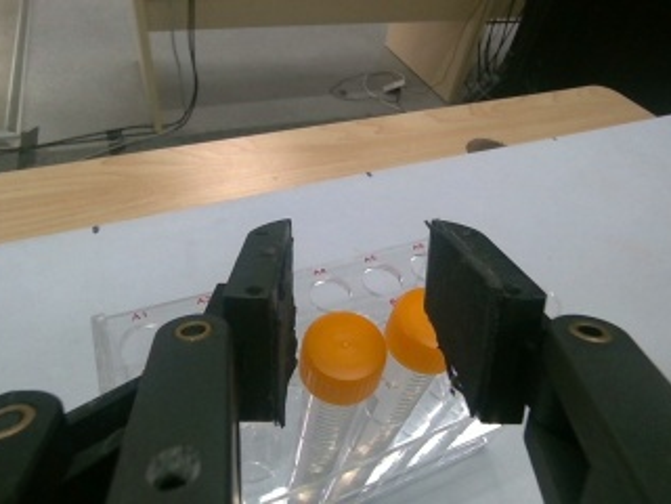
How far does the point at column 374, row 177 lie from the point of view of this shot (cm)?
Close to 35.6 cm.
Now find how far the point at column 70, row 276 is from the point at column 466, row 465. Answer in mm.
They're about 235 mm apart.
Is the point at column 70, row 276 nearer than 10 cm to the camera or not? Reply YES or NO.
NO.
